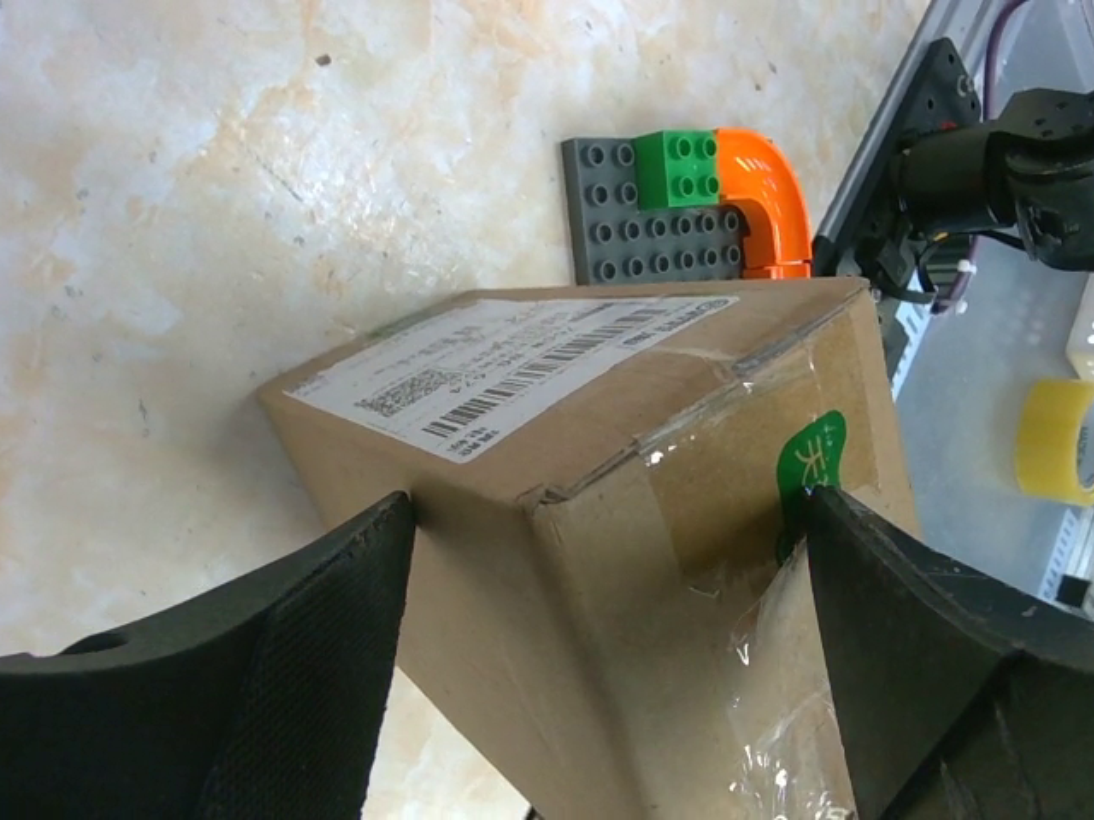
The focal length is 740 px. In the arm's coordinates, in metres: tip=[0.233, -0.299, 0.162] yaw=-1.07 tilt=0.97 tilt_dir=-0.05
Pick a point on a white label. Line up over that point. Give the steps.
White label: at (447, 385)
Where the gripper would land: (612, 505)
Offset right in the image ≈ -0.013 m
Offset up in the image ≈ 0.022 m
Image right, in the arm's axes = (cos(yaw), sin(yaw)) = (cos(-1.07), sin(-1.07)) = (0.480, -0.877)
Image up, in the arm's axes = (-sin(yaw), cos(yaw)) = (0.877, 0.480)
Move = offset right × image right + offset up × image up = -0.013 × (0.480, -0.877) + 0.022 × (0.877, 0.480) = (0.013, 0.022) m
Target = tip + move = (0.233, -0.299) + (0.013, 0.022) = (0.246, -0.277) m
Distance to move = √(0.013² + 0.022²) = 0.026 m
Lined up already (within 0.02 m)? 0.026 ≥ 0.02, so no
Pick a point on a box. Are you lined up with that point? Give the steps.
Box: at (597, 426)
Where the gripper would land: (612, 505)
Offset right in the image ≈ -0.014 m
Offset up in the image ≈ 0.018 m
Image right, in the arm's axes = (cos(yaw), sin(yaw)) = (cos(-1.07), sin(-1.07)) = (0.480, -0.877)
Image up, in the arm's axes = (-sin(yaw), cos(yaw)) = (0.877, 0.480)
Move = offset right × image right + offset up × image up = -0.014 × (0.480, -0.877) + 0.018 × (0.877, 0.480) = (0.009, 0.021) m
Target = tip + move = (0.233, -0.299) + (0.009, 0.021) = (0.242, -0.278) m
Distance to move = √(0.009² + 0.021²) = 0.023 m
Lined up (within 0.02 m)? 0.023 ≥ 0.02, so no
